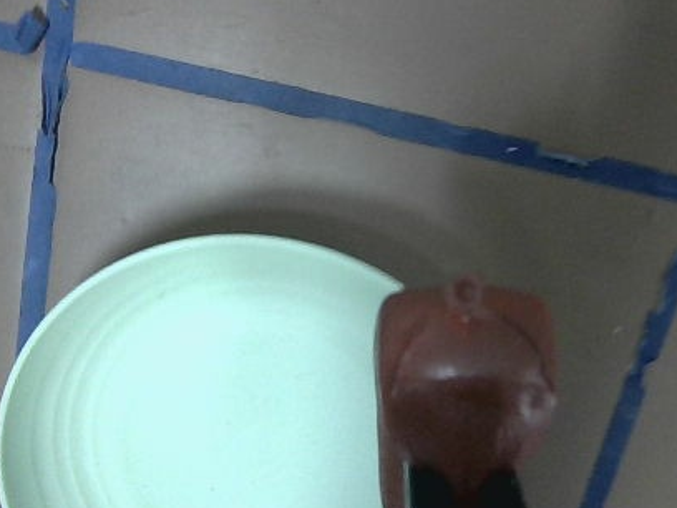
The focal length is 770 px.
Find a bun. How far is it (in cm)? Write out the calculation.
Position in the image: (467, 371)
Edge pixels: (464, 279), (470, 488)
Span in pixels = sqrt((470 - 464)^2 + (488 - 279)^2) = 209 px
Real span ≈ 3.9 cm
Depth = focal length * real span / span in pixels = 770 * 3.9 / 209 = 14.4 cm
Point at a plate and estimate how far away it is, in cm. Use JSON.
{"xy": [194, 430], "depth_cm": 31.2}
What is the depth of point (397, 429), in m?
0.144
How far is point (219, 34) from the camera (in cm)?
27.1
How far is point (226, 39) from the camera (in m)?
0.271
